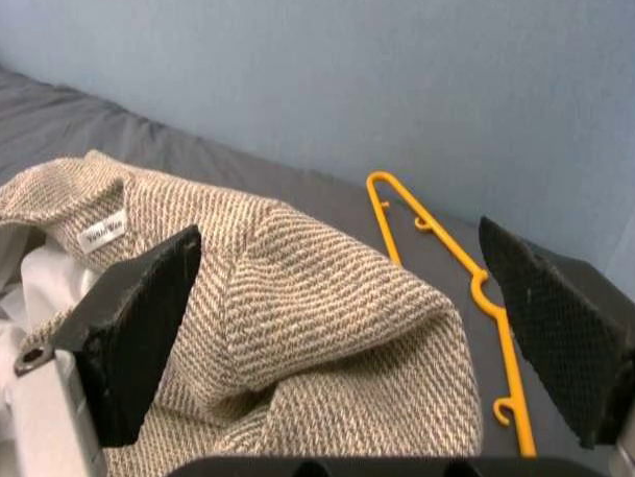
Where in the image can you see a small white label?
(105, 233)

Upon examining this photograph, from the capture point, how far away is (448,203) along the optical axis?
1.806 feet

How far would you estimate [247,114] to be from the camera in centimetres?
66.0

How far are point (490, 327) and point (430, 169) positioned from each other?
0.222 meters

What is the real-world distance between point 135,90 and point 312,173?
1.599ft

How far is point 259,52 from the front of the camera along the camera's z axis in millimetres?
591

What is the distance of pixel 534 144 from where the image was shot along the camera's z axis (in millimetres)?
458

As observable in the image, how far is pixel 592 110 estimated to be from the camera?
0.414 m

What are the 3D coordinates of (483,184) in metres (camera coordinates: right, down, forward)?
(0.250, -0.061, 0.512)

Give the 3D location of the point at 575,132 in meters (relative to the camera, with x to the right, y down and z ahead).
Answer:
(0.327, -0.101, 0.431)

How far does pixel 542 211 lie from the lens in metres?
0.490

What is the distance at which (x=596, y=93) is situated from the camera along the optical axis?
405mm

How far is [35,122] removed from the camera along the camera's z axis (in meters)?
0.743

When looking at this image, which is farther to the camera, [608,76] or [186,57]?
[186,57]

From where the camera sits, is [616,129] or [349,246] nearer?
[349,246]

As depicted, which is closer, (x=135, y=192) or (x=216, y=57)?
(x=135, y=192)

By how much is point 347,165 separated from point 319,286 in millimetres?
415

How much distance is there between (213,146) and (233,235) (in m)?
0.526
